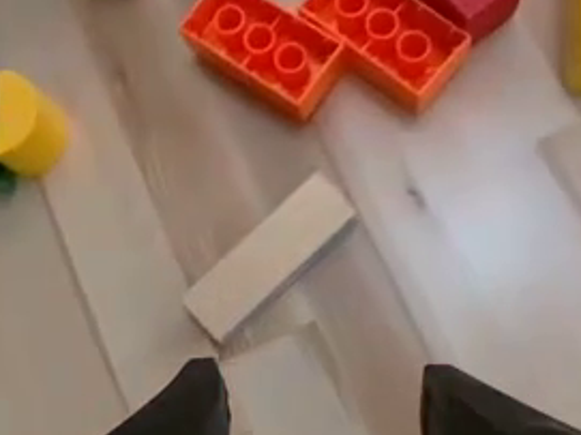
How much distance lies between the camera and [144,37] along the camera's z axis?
12.95 inches

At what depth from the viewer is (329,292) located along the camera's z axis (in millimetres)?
289

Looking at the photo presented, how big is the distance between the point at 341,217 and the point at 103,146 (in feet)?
0.382

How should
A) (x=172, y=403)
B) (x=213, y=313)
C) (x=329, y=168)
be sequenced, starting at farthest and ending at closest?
(x=329, y=168) > (x=213, y=313) > (x=172, y=403)

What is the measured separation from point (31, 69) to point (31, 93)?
4.2 centimetres

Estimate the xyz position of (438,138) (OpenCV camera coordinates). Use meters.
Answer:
(0.061, -0.033, 0.298)

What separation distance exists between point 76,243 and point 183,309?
0.059 meters

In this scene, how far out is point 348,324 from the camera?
284 millimetres

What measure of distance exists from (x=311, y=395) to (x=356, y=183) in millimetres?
90

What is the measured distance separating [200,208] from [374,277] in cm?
8.1

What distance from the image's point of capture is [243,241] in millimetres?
283

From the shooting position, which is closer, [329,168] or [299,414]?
[299,414]

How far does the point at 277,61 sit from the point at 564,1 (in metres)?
0.124

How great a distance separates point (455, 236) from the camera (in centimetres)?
28.7

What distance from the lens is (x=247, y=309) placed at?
277 mm

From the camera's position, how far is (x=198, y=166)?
1.017 ft

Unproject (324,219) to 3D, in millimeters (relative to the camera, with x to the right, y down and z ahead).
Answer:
(13, 1, 281)

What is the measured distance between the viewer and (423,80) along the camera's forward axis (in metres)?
0.289

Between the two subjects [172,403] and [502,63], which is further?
[502,63]

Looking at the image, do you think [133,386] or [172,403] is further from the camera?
[133,386]

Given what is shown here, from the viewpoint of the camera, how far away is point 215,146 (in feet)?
1.020

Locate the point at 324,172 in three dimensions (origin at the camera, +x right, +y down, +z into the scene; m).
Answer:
(0.014, -0.019, 0.301)

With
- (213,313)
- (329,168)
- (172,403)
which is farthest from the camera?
(329,168)
